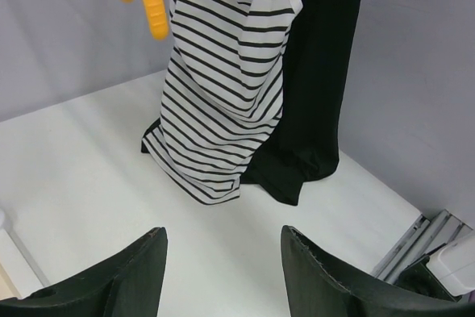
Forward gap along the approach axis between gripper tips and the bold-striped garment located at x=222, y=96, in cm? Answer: ~32.9 cm
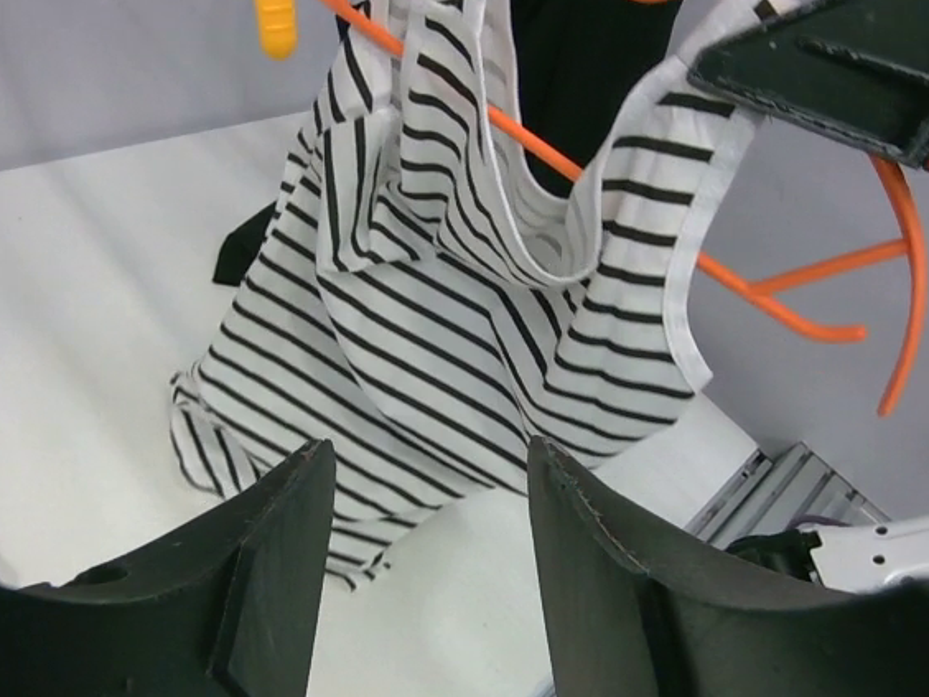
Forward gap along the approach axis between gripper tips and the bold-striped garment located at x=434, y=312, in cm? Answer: ~17.2 cm
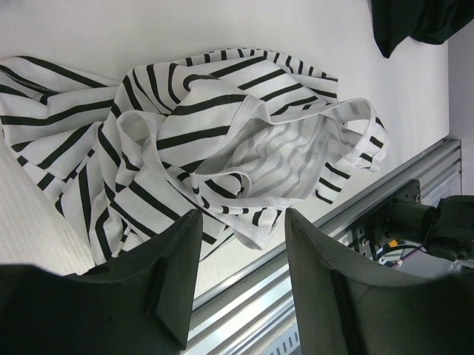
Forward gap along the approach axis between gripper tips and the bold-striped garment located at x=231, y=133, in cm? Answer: ~6.0 cm
